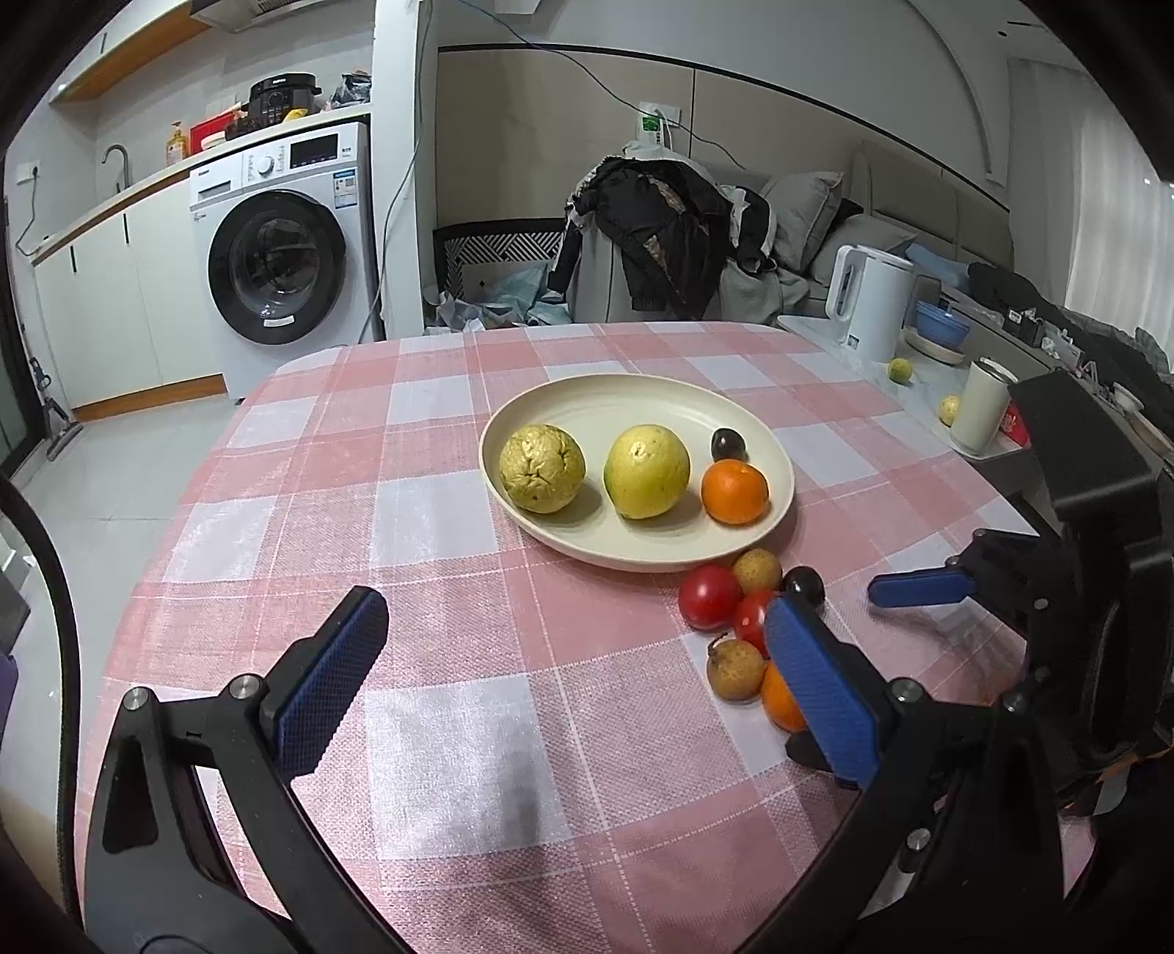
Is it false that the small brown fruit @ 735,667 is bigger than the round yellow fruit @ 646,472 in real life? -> yes
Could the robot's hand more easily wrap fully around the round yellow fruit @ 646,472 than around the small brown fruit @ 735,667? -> no
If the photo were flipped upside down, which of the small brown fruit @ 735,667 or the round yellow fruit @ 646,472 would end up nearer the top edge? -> the small brown fruit
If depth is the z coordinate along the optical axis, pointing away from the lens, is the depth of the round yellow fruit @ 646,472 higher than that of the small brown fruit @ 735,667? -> yes
